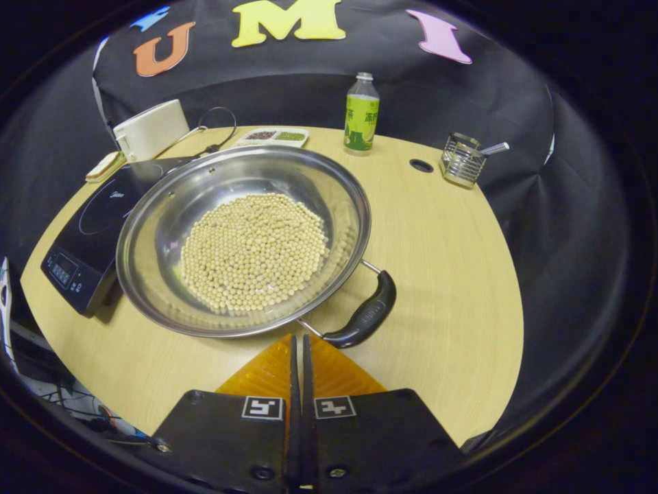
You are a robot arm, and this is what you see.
(1) Relative to the camera, is pixel x=299, y=95 farther off than pixel x=203, y=298? Answer yes or no.
Solution: yes
(2) Measured from the camera, is pixel x=218, y=303 farther than the toaster? Answer yes or no.
Solution: no
